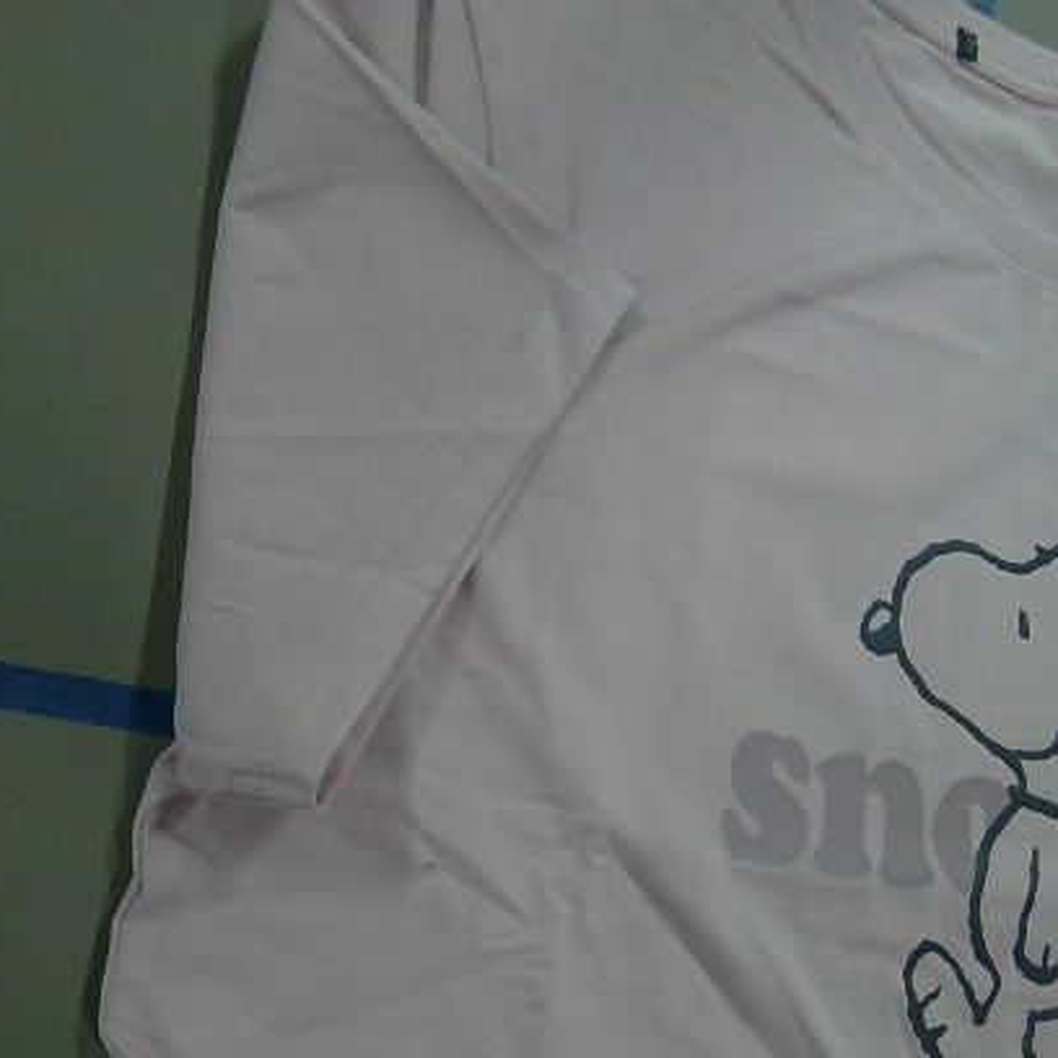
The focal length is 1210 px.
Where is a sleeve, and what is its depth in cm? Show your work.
Position in the image: (405, 317)
Opposite edges: (202, 382), (552, 423)
Span in pixels = √((552 - 202)² + (423 - 382)²) = 352 px
Physical span ≈ 9.1 cm
Distance from the camera = focal length · physical span / span in pixels = 1210 · 9.1 / 352 = 31.3 cm
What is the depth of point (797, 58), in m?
0.375
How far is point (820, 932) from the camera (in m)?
0.321
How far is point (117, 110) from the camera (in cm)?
29.3
